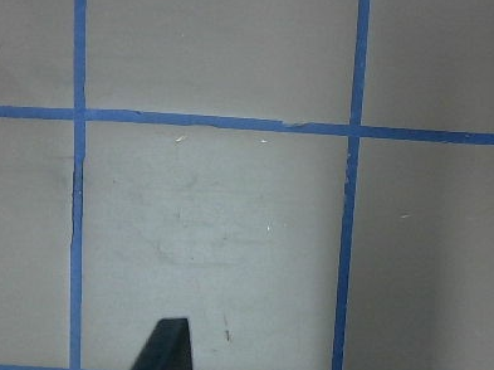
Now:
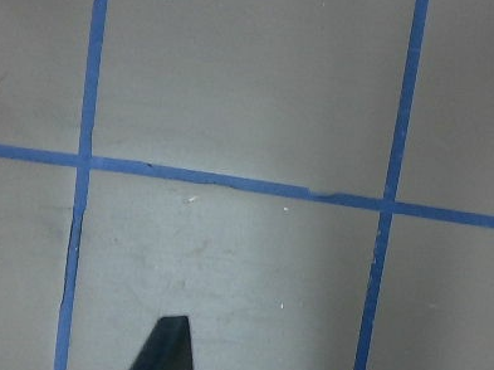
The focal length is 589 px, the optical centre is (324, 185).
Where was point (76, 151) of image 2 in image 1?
[71, 106]
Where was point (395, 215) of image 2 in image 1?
[362, 138]
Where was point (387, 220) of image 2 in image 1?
[355, 143]
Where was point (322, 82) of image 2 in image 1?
[285, 23]
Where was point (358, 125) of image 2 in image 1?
[321, 59]
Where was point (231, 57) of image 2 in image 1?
[202, 8]
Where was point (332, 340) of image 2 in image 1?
[316, 256]
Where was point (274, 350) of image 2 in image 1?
[265, 269]
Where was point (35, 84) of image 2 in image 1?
[30, 48]
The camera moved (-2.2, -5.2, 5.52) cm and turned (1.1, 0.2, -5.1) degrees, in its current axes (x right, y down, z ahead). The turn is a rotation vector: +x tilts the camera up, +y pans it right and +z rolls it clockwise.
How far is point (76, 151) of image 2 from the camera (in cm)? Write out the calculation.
In image 1: (71, 106)
Lens distortion: small
Without the rotation = (71, 106) rotated by (-1.1, -0.2, 5.1) degrees = (77, 95)
Parallax in y = 95 - 151 = -56 px
Pixels from centre = 95 - 185 = -90 px
Depth = (focal length · move down - pixels from centre · move ahead) / parallax = (589 · (-5.2) - (-90) · 5.52) / (-56) = (-3062.8 - (-496.8)) / (-56) = -2566 / (-56) = 45.8 cm
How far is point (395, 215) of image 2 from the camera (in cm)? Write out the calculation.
In image 1: (362, 138)
Lens distortion: small
Without the rotation = (362, 138) rotated by (-1.1, -0.2, 5.1) degrees = (363, 153)
Parallax in y = 153 - 215 = -62 px
Pixels from centre = 153 - 185 = -32 px
Depth = (focal length · move down - pixels from centre · move ahead) / parallax = (589 · (-5.2) - (-32) · 5.52) / (-62) = (-3062.8 - (-176.64)) / (-62) = -2886.16 / (-62) = 46.6 cm
